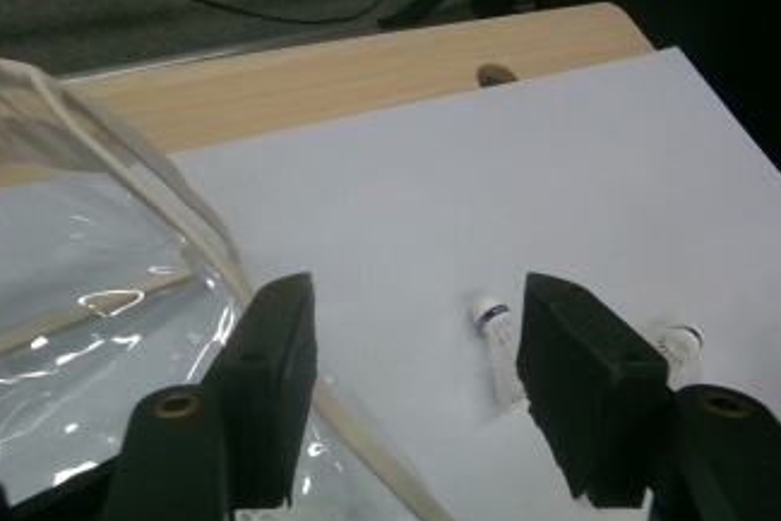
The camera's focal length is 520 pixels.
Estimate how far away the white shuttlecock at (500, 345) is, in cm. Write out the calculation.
Actual size ≈ 8.4 cm
Opposite edges: (485, 296), (521, 408)
Size in the image = √((521 - 485)² + (408 - 296)²) = 118 px
Depth = focal length × actual size / size in the image = 520 × 8.4 / 118 = 37.0 cm
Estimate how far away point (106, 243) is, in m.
0.340
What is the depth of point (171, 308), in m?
0.334
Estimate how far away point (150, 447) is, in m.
0.063
